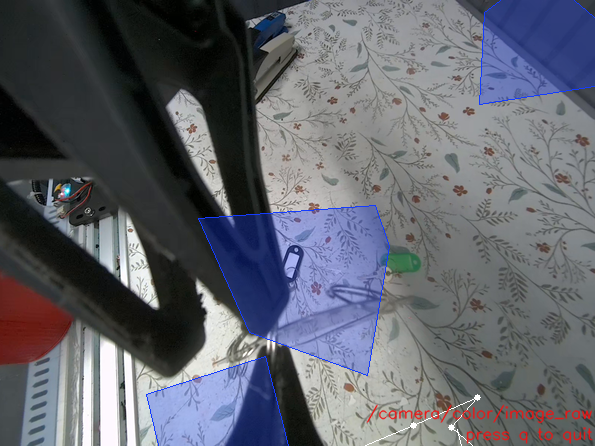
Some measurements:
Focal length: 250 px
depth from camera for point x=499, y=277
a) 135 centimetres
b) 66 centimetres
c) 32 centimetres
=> c) 32 centimetres
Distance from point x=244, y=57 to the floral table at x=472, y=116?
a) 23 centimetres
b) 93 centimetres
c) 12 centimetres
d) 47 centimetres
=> d) 47 centimetres
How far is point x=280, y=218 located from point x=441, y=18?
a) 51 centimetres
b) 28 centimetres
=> a) 51 centimetres
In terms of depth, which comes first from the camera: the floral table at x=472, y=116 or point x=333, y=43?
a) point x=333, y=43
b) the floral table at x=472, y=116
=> b) the floral table at x=472, y=116
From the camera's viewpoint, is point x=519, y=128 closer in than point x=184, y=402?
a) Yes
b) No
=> b) No
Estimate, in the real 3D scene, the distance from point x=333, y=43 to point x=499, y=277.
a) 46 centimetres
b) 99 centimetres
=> a) 46 centimetres
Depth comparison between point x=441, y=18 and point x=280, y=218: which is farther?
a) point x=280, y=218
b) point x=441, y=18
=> b) point x=441, y=18
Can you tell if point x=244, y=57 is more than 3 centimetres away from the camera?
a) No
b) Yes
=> b) Yes
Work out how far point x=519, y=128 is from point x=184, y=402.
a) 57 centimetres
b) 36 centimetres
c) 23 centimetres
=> a) 57 centimetres
